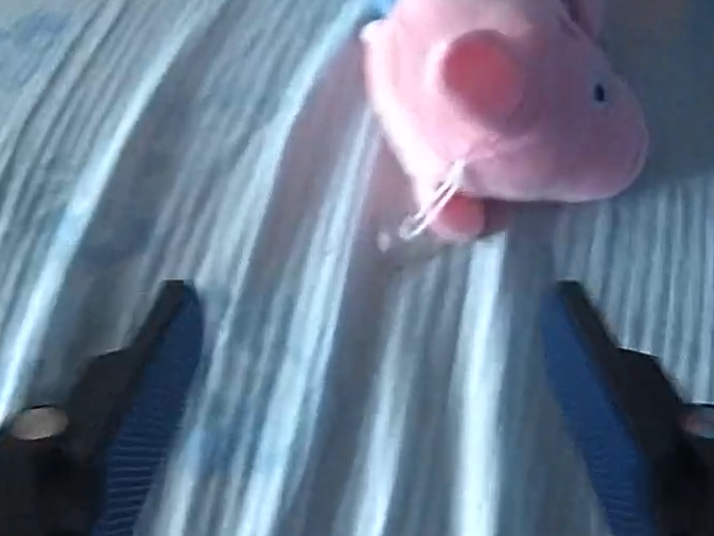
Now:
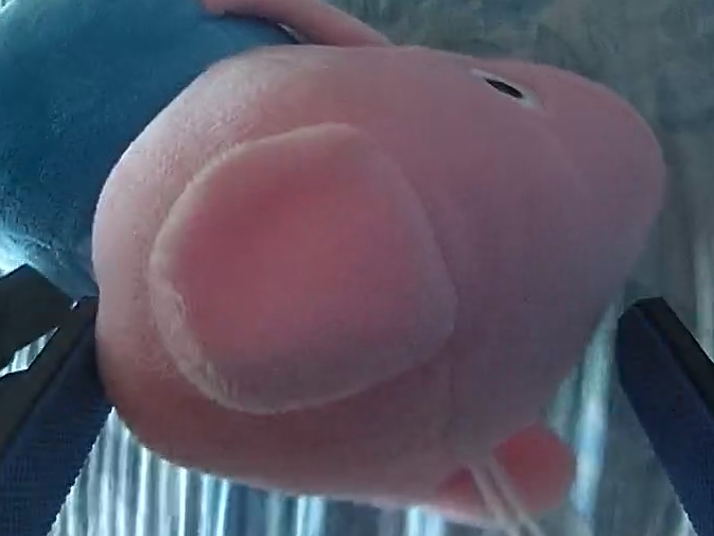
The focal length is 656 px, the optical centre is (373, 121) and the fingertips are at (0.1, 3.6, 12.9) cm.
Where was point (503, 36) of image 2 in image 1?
[76, 278]
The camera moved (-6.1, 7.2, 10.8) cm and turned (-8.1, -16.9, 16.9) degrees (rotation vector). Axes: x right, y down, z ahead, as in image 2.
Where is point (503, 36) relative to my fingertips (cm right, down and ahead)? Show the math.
In image 1: (76, 278)
Lens distortion: too large to triangulate
Depth by eye ≈ 18.4 cm
Right of the camera = (x - centre x) · depth / focal length = (503 - 373) · 18.4 / 656 = 3.6 cm
Down from the camera = (y - centre y) · depth / focal length = (36 - 121) · 18.4 / 656 = -2.4 cm
Offset = (right, down, depth) - fingertips = (3.6, -2.4, 18.4) - (0.1, 3.6, 12.9) = (3.5, -6.0, 5.5) cm
Between the fingers? no
